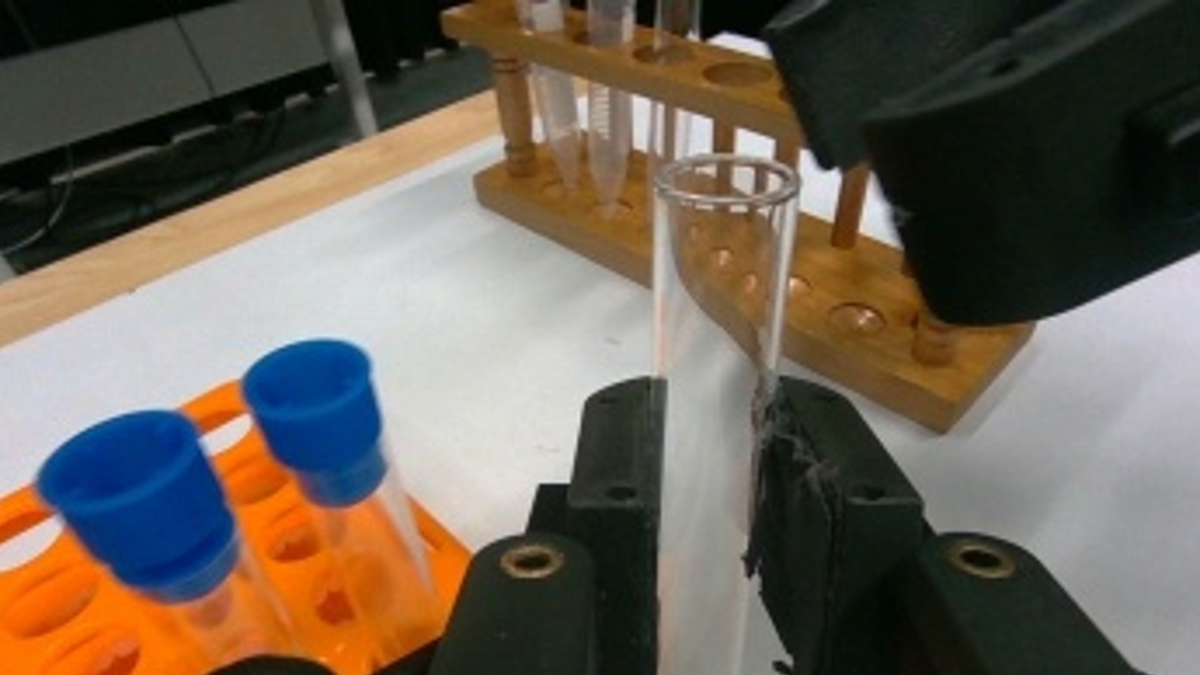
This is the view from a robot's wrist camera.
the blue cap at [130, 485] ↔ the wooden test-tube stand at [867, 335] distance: 224 millimeters
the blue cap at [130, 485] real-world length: 22 millimeters
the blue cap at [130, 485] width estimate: 15 millimeters
